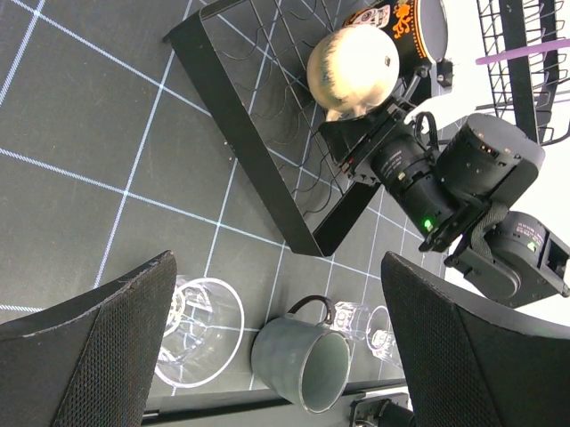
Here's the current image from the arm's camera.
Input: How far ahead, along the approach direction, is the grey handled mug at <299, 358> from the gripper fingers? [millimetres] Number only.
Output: 36
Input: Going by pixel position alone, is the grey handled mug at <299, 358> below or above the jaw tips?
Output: below
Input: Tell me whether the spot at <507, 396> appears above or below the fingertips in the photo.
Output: below
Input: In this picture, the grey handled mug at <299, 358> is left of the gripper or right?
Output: right
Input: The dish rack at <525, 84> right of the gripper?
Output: yes
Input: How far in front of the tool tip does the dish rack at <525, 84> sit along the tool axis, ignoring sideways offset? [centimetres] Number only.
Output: 23.2
